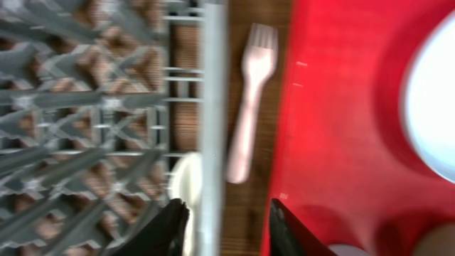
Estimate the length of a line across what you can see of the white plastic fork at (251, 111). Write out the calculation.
Actual size ≈ 15.6 cm
Opposite edges: (240, 182), (265, 26)
Apparent size = √((265 - 240)² + (182 - 26)²) = 158 px
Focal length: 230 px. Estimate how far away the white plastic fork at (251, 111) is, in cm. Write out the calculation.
Depth = focal length · actual size / apparent size = 230 · 15.6 / 158 = 22.7 cm
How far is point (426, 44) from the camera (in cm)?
22.1
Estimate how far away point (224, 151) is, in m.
0.24
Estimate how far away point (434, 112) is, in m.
0.23
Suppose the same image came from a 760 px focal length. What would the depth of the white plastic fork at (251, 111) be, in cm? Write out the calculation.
Depth = focal length · actual size / apparent size = 760 · 15.6 / 158 = 75.0 cm
